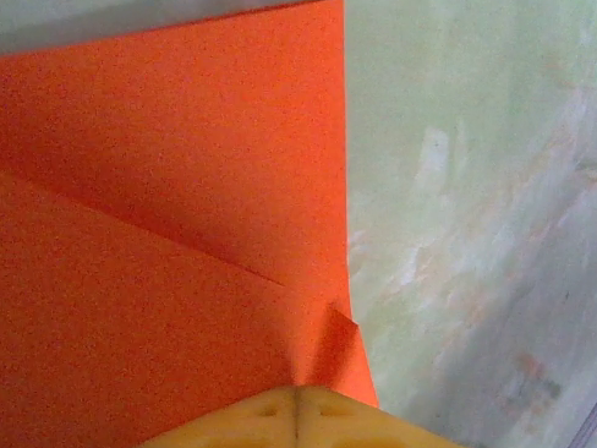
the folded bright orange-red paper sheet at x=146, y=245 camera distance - 6.1 cm
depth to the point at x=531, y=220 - 17.4 cm
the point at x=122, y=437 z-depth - 6.5 cm
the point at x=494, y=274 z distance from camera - 16.1 cm
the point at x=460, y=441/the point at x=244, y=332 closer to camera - the point at x=244, y=332
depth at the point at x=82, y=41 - 4.9 cm
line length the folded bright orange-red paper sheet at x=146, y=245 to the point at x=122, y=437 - 2.7 cm
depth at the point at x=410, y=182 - 10.5 cm
